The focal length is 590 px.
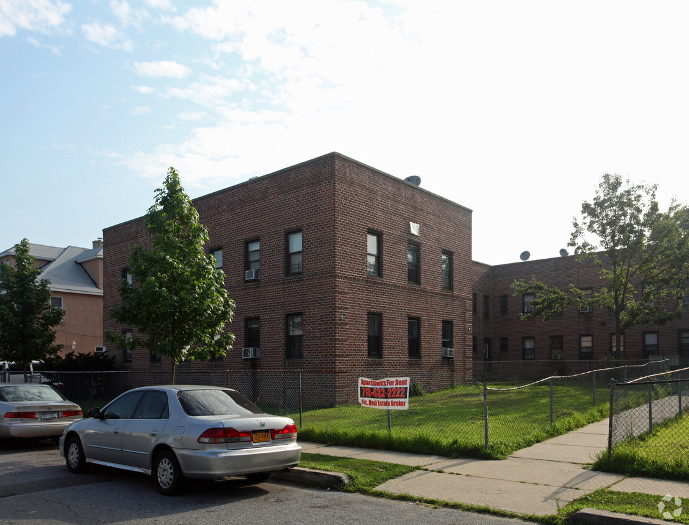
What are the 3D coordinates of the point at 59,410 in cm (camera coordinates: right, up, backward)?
(-583, -303, -1213)

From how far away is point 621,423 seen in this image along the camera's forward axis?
9.73 metres

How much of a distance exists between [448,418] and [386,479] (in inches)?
252

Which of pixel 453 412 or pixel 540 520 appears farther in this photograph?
pixel 453 412

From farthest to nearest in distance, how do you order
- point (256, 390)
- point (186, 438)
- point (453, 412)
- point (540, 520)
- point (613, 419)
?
point (256, 390) > point (453, 412) > point (613, 419) > point (186, 438) > point (540, 520)

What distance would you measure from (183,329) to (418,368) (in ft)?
35.4

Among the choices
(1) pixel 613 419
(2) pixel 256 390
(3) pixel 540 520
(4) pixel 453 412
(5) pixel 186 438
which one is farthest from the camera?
(2) pixel 256 390

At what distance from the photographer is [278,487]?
8.48 metres

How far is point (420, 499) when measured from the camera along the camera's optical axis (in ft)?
24.2

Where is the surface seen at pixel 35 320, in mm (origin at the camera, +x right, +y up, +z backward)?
(-10738, -2020, -20641)

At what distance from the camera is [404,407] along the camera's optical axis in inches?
437

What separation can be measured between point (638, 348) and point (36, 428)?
31.1 m

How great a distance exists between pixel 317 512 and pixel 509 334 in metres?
33.7

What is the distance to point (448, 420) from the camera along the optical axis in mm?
14062

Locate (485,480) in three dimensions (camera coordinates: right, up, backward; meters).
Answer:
(1.94, -3.00, -8.16)

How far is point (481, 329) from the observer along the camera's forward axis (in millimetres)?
38844

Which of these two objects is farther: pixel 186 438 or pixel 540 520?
pixel 186 438

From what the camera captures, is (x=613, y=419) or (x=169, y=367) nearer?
(x=613, y=419)

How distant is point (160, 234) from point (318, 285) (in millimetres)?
6632

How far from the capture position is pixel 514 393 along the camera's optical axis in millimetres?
21047

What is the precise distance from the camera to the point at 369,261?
20.1 metres

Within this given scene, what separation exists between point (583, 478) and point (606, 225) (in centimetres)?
2182

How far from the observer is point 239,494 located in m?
7.95
